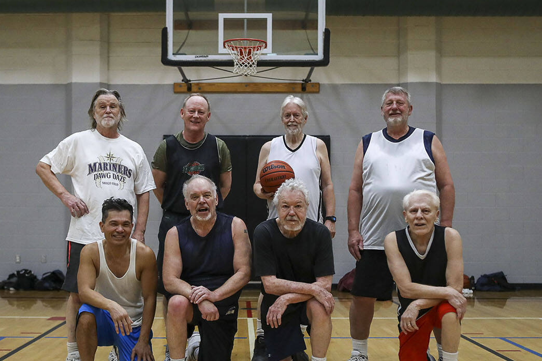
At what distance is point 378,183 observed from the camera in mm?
3528

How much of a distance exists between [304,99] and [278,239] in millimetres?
5442

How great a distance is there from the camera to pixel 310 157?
12.3ft

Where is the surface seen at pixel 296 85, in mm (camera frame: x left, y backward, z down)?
(-371, -8283, -1396)

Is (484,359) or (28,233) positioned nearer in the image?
(484,359)

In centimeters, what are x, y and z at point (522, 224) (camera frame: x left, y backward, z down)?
(-371, -836, 66)

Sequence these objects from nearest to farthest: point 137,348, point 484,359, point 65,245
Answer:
1. point 137,348
2. point 484,359
3. point 65,245

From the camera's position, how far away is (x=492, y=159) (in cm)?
841

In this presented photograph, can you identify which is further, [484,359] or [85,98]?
[85,98]

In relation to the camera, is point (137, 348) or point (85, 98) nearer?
point (137, 348)

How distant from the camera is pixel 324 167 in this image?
3797 mm

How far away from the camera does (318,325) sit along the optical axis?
3013mm

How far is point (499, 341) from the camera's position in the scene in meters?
4.64

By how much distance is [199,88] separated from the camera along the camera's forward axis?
27.0ft

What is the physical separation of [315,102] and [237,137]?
4.18 feet

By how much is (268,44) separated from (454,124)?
137 inches

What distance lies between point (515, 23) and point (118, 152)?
7.11 m

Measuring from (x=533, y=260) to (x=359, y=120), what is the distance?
3.29 m

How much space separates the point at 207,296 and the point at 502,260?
21.5 ft

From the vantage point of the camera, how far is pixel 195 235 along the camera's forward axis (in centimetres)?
321

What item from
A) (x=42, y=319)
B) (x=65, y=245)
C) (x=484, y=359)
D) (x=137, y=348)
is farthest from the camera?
(x=65, y=245)

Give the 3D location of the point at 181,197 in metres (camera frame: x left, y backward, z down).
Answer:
(0.59, -3.66, 0.11)

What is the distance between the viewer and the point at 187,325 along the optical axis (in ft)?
10.3
